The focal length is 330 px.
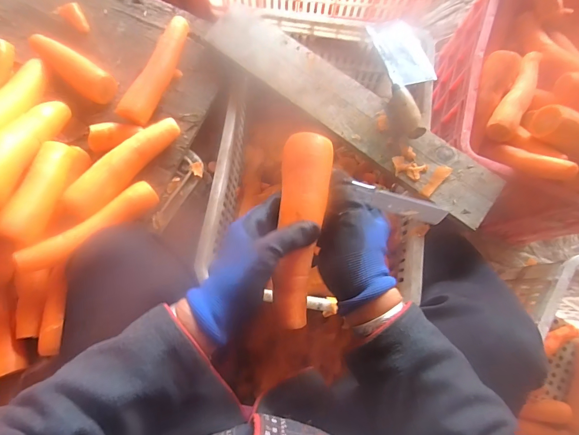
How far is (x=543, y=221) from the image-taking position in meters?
0.624

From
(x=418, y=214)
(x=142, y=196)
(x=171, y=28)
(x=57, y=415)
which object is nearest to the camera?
(x=57, y=415)

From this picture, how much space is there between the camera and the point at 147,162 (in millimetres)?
513

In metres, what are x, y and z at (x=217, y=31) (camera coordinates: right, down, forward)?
(-0.127, -0.327, 0.576)

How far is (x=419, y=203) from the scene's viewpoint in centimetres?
36.2

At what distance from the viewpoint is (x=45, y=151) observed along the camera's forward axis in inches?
18.21

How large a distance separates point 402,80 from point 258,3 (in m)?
0.389

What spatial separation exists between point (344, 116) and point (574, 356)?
74.9 centimetres

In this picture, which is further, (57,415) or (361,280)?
(361,280)

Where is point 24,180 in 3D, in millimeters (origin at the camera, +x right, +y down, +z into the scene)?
(-355, -50, 436)

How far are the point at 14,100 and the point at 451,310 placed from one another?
676 mm

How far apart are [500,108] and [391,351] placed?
483mm

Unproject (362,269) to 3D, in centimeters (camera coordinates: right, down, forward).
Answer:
(7.1, 5.0, 31.7)

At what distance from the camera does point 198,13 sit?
770 mm

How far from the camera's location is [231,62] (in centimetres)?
56.9

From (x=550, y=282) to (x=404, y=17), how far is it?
1.954ft

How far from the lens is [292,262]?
1.079 ft

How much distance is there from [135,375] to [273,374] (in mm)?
489

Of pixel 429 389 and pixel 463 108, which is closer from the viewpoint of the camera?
pixel 429 389

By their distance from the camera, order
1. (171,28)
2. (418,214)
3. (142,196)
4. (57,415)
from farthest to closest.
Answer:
(171,28) → (142,196) → (418,214) → (57,415)

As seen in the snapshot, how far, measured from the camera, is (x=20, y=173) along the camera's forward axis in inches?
17.02

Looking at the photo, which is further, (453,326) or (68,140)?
(68,140)

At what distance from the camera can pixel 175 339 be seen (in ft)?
0.876
